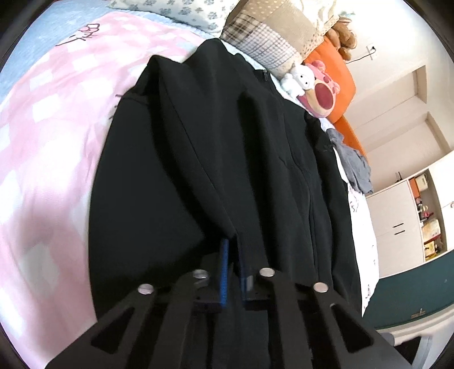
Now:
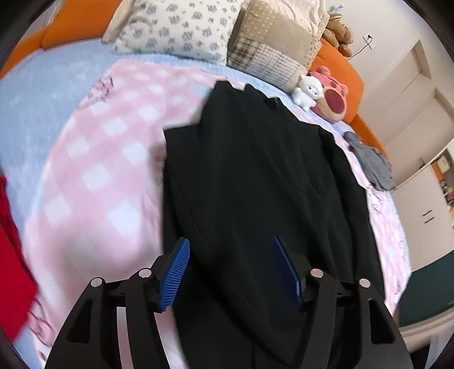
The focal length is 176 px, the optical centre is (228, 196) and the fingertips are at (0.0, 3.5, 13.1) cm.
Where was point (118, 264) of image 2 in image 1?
[39, 211]
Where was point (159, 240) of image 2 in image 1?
[90, 181]
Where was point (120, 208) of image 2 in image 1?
[58, 141]
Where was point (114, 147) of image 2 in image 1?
[76, 80]
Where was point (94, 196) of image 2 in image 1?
[37, 126]
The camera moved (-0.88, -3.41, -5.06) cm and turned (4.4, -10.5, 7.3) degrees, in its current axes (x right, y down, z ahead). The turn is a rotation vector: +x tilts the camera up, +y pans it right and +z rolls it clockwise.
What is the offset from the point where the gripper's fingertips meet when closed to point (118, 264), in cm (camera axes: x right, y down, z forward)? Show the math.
Match in image 1: (39, 211)
Lens distortion: too large to triangulate
Estimated depth ≈ 13.8 cm
Right of the camera ≈ -10.8 cm
Down from the camera ≈ 6.7 cm
Offset = (right, down, depth) - fingertips = (-10.8, 6.7, 13.8) - (0.0, 3.5, 13.1) = (-10.8, 3.2, 0.7) cm
Between the fingers? no
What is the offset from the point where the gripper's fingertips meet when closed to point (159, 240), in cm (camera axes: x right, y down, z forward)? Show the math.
Match in image 1: (90, 181)
Lens distortion: too large to triangulate
Estimated depth ≈ 16.9 cm
Right of the camera ≈ -7.2 cm
Down from the camera ≈ 4.6 cm
Offset = (right, down, depth) - fingertips = (-7.2, 4.6, 16.9) - (0.0, 3.5, 13.1) = (-7.2, 1.1, 3.8) cm
Between the fingers? no
